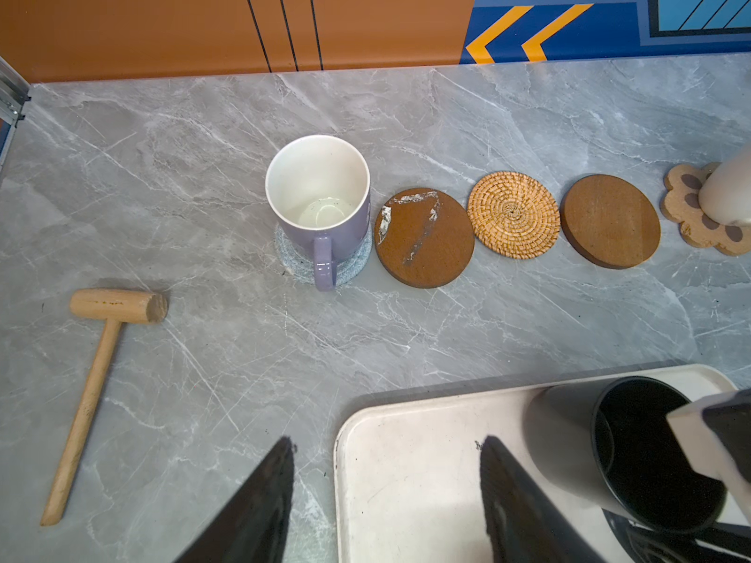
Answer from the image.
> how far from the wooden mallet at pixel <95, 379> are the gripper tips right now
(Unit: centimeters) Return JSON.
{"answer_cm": 31.8}
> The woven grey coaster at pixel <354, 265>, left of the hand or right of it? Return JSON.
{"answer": "left"}
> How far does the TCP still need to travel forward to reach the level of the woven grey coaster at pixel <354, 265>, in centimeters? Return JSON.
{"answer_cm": 23.8}
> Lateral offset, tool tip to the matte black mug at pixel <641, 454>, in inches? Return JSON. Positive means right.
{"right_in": 7.5}
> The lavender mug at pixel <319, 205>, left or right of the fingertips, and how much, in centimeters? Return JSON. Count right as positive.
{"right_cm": -7.8}
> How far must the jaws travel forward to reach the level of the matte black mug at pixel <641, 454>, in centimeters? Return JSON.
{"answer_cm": 9.4}
